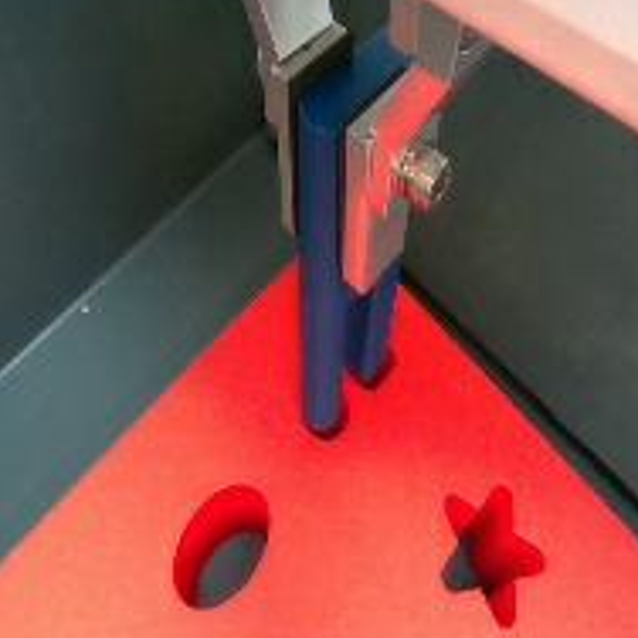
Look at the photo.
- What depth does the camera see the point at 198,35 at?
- 10.6 inches.
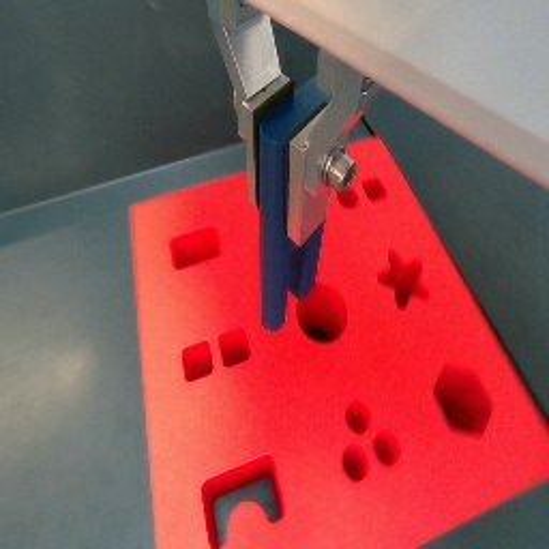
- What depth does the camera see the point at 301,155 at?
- 4.4 inches.
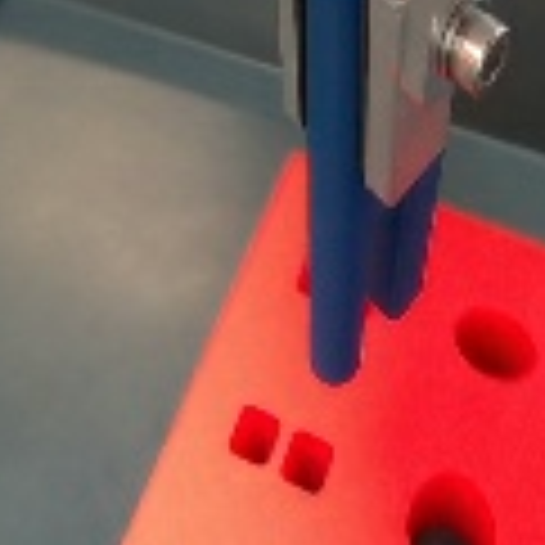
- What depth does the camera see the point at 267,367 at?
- 12.5 inches.
